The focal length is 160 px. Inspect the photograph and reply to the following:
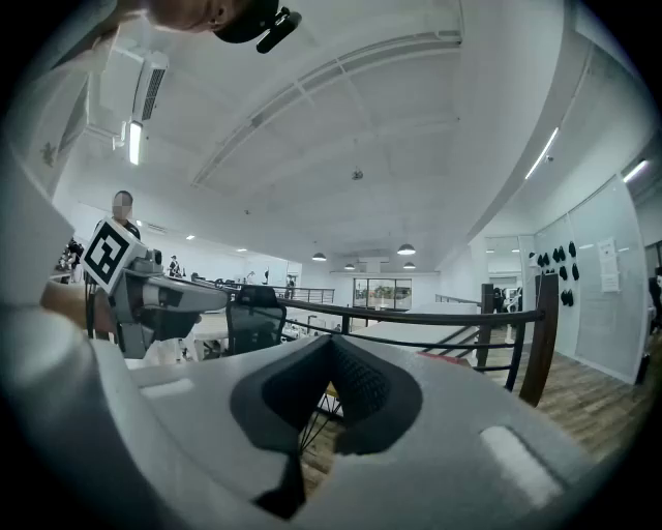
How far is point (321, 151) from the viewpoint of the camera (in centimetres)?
251.8

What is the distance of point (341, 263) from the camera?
654.7cm

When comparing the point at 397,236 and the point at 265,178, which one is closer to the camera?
the point at 265,178

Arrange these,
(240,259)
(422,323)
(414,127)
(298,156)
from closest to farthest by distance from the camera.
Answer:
(422,323) → (414,127) → (298,156) → (240,259)

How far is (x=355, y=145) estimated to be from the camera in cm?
234.8

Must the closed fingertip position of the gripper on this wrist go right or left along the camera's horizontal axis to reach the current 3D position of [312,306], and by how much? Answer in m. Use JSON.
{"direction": "left", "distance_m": 0.160}

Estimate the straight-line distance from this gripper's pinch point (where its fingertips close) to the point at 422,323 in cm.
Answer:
120.2

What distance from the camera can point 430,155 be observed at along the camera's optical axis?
2.301 m

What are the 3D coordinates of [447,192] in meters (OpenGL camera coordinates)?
(2.489, 1.452, -2.730)

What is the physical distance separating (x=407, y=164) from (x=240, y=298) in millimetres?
3436

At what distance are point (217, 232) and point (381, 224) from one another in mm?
4811

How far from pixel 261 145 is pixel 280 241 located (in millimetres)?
3209

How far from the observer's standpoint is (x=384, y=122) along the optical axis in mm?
1879

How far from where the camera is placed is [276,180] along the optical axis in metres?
3.223

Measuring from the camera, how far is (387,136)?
6.875 ft

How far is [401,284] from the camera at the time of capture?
5.892 m

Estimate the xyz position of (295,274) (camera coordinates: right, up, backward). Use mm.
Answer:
(-1350, -561, -5940)

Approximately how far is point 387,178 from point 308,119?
1941 millimetres

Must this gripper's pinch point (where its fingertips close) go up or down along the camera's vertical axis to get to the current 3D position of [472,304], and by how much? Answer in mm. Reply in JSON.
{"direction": "down", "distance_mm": 657}

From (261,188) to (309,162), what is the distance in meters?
1.480

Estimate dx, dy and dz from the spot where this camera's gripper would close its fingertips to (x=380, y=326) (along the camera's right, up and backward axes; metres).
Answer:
(0.829, -1.043, -2.306)

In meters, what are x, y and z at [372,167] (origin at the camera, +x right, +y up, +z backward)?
(0.839, 1.836, -2.775)

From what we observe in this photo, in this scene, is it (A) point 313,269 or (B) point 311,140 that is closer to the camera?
(B) point 311,140

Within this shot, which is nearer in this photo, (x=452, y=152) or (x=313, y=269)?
(x=452, y=152)

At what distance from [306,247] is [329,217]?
171.7 centimetres

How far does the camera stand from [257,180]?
319.6 centimetres

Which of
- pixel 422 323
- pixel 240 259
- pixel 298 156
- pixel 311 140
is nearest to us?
pixel 422 323
